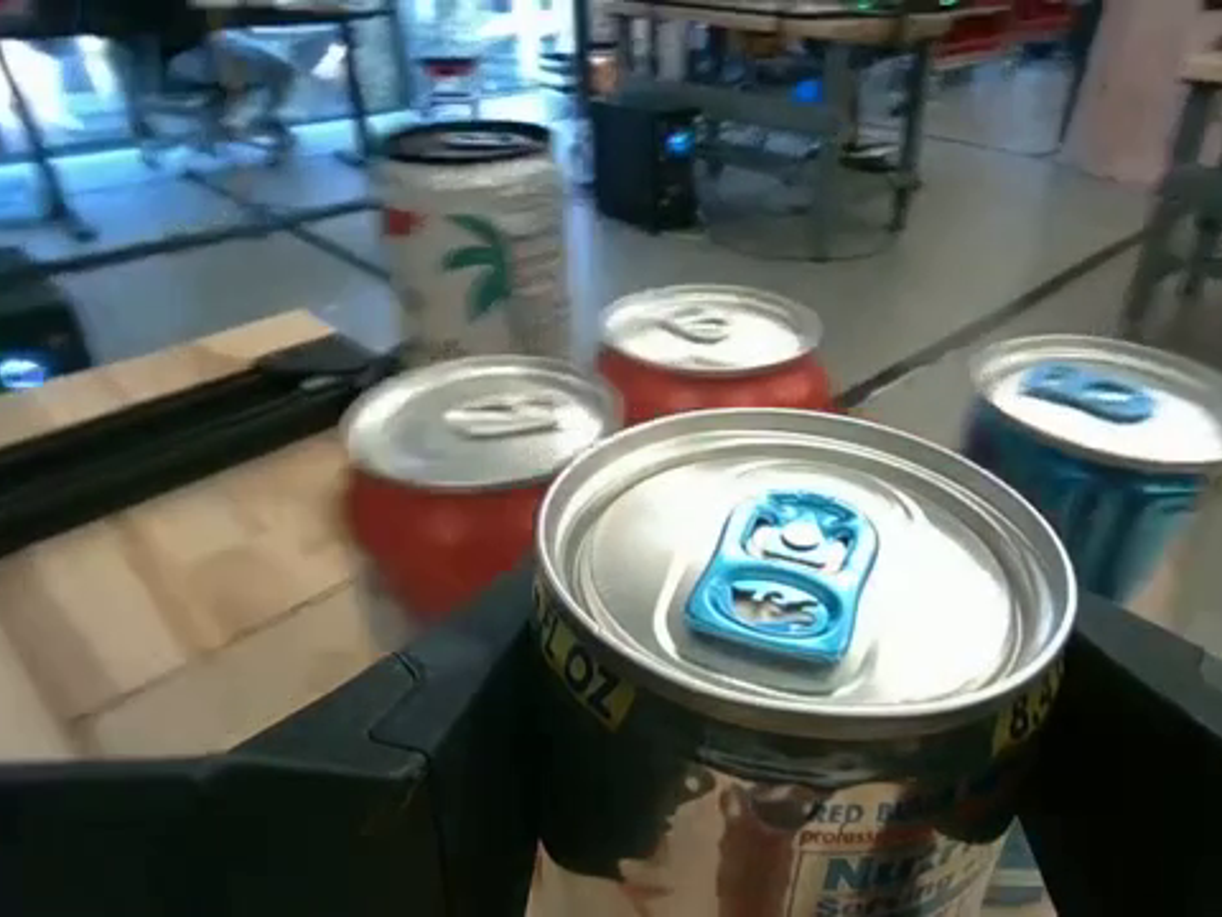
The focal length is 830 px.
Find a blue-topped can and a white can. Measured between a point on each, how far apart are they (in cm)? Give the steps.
Blue-topped can: at (1118, 431), depth ≈ 14.8 cm
White can: at (469, 179), depth ≈ 22.7 cm
Gap across the image ≈ 15.7 cm
Depth gap = 22.7 - 14.8 = 7.9 cm
Total distance = √(gap across the image² + depth gap²) = √(15.7² + 7.9²) = 17.6 cm
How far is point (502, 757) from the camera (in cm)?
7.3
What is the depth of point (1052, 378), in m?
0.165
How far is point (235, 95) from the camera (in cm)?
379.1
